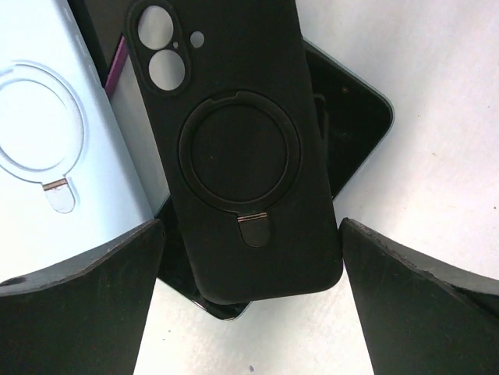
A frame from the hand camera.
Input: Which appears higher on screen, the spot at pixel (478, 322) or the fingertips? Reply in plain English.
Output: In the shot, the fingertips appear higher than the spot at pixel (478, 322).
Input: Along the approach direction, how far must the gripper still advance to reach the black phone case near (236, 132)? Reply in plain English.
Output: Along the gripper's pointing direction, the black phone case near (236, 132) lies ahead of the fingertips by 28 mm.
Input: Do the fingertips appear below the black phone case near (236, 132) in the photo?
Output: Yes.
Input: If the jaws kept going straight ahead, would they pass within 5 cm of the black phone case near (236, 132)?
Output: Yes.
